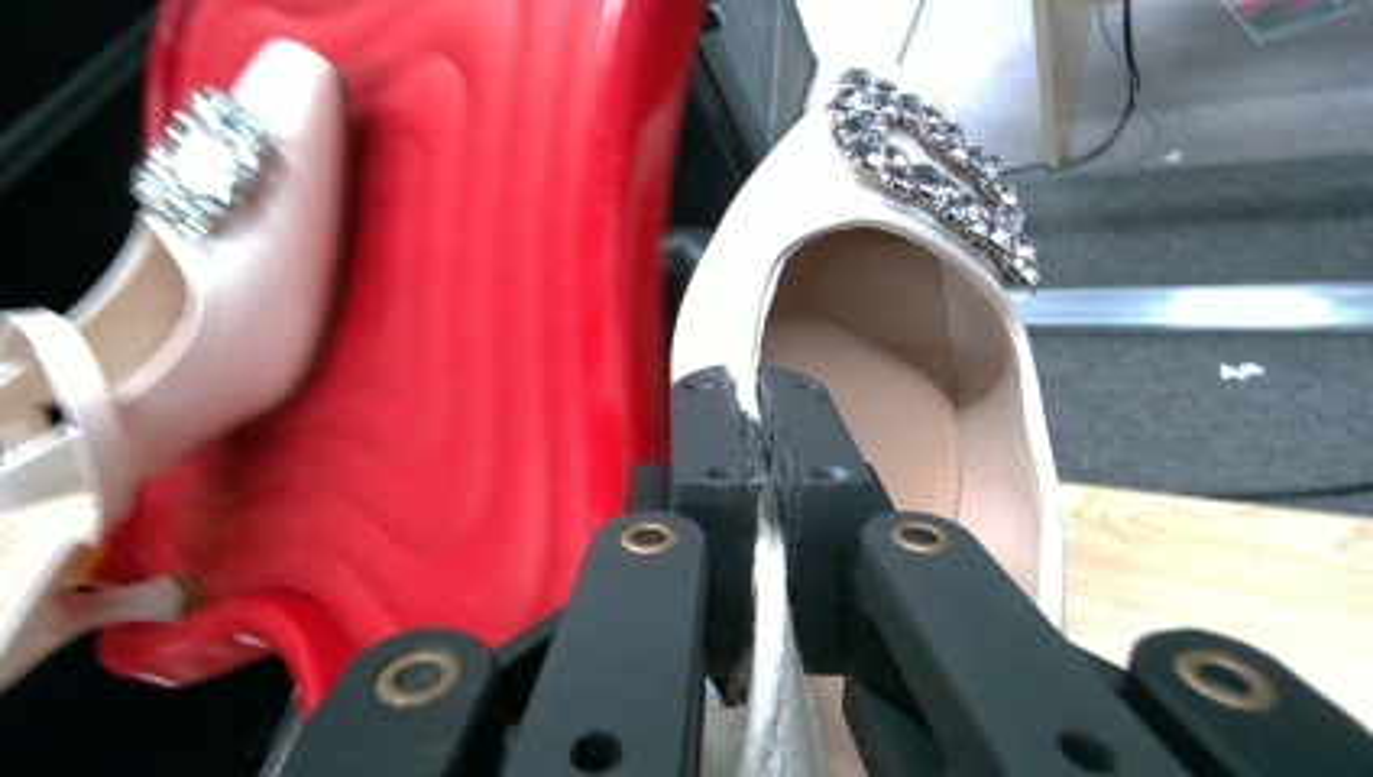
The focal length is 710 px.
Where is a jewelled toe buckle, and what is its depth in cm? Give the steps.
Location: (199, 173)
Edge pixels: (165, 220), (242, 111)
Span in pixels = sqrt((242 - 165)**2 + (220 - 111)**2) = 133 px
Real span ~ 3.9 cm
Distance from the camera = focal length * real span / span in pixels = 710 * 3.9 / 133 = 20.8 cm
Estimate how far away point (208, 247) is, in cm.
19.8
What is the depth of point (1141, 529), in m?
0.419
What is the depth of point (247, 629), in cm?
23.3
